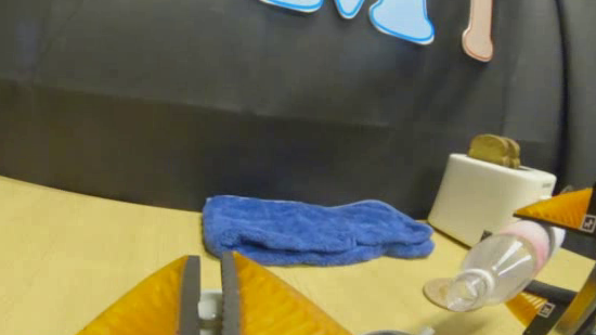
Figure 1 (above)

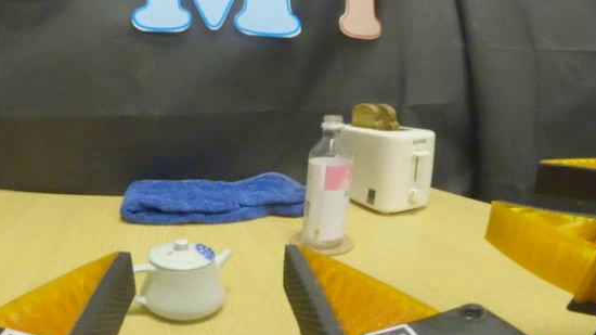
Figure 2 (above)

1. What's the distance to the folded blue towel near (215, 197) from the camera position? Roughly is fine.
The camera sees the folded blue towel near (215, 197) at a depth of 633 millimeters.
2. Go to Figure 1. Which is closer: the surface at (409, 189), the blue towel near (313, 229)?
Of the surface at (409, 189) and the blue towel near (313, 229), the shallower in depth is the blue towel near (313, 229).
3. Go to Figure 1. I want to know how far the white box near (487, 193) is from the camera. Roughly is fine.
The white box near (487, 193) appears at a camera distance of 554 millimeters.
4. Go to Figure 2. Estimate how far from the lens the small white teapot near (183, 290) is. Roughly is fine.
The range from the camera to the small white teapot near (183, 290) is 285 millimeters.
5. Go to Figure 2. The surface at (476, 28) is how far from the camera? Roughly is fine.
The depth at the surface at (476, 28) is 807 millimeters.
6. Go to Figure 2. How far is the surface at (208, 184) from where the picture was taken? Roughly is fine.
Seen from the camera, the surface at (208, 184) lies at a depth of 701 millimeters.
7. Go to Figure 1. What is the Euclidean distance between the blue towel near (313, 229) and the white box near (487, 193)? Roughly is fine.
distance from the blue towel near (313, 229) to the white box near (487, 193) is roughly 321 millimeters
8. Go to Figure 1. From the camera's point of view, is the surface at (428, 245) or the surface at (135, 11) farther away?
Of the surface at (135, 11) and the surface at (428, 245), the more remote from the camera is the surface at (428, 245).
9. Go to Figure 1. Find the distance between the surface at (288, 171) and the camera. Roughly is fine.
The surface at (288, 171) lies at roughly 583 millimeters from the camera.
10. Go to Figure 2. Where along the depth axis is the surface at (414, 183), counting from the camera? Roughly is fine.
Relative to the camera, the surface at (414, 183) sits at a depth of 626 millimeters.
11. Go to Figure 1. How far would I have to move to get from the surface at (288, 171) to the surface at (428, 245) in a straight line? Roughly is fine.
The surface at (288, 171) and the surface at (428, 245) sit about 276 millimeters from each other.
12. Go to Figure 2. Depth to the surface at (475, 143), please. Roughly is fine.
Looking through the camera, the surface at (475, 143) is about 881 millimeters away.
